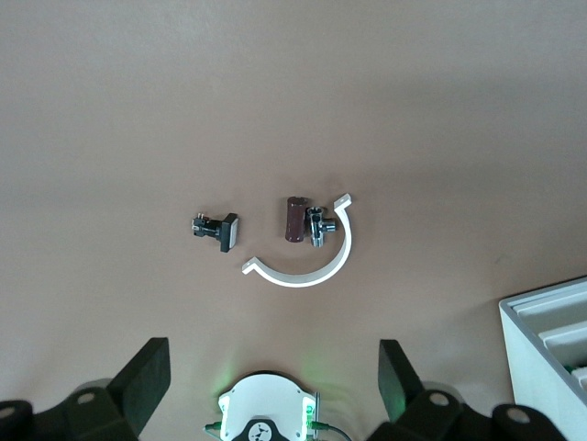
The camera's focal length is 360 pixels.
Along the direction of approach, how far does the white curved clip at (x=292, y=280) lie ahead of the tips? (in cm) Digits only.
39.4

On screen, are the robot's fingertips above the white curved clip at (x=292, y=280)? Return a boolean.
False

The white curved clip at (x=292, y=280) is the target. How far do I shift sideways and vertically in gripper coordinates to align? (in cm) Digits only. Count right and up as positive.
[0.3, -6.1]

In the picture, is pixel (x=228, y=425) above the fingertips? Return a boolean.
False

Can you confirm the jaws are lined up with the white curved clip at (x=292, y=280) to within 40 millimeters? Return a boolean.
False

